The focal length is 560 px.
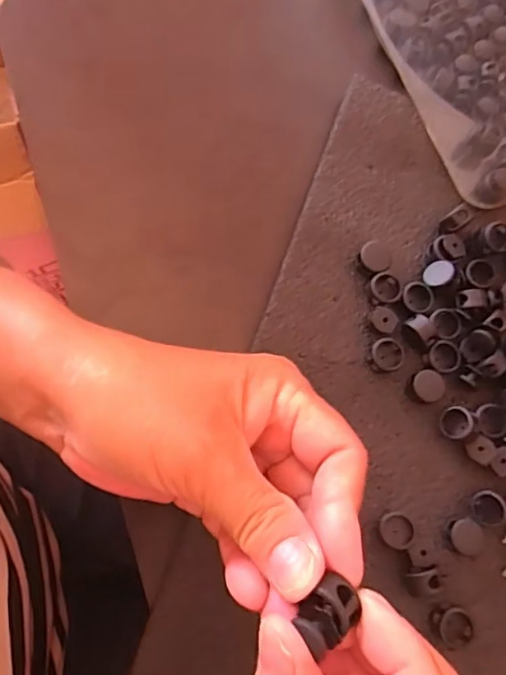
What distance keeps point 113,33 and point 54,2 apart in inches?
1.69

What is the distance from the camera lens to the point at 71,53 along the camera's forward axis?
0.325 m

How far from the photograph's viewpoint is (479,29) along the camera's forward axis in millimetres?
344

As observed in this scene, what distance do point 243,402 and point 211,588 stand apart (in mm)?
112

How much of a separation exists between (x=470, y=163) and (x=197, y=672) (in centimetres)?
30.0

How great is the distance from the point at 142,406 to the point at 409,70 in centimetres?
27.1

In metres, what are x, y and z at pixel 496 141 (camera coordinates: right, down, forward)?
(0.139, -0.112, 0.321)

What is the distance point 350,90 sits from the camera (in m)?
0.325

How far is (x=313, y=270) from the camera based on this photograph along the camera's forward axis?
0.297 m

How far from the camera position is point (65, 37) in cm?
32.6

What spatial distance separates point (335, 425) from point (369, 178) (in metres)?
0.174

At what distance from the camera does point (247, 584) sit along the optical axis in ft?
0.614

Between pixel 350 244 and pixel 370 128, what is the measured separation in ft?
0.237

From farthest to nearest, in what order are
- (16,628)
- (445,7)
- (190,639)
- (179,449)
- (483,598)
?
(445,7), (16,628), (483,598), (190,639), (179,449)

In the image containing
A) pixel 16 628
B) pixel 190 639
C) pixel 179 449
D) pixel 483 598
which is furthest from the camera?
pixel 16 628

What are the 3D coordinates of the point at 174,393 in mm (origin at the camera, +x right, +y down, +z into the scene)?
(-27, 19, 187)

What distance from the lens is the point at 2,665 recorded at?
29.6 cm

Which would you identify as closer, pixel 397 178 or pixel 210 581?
pixel 210 581

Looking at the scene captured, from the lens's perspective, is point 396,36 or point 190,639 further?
point 396,36

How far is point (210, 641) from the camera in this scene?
0.820ft

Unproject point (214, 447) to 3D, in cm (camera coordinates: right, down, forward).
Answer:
(-1.3, 3.6, 18.3)

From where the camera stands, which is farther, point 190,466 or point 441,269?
point 441,269

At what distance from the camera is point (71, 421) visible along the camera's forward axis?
0.186m
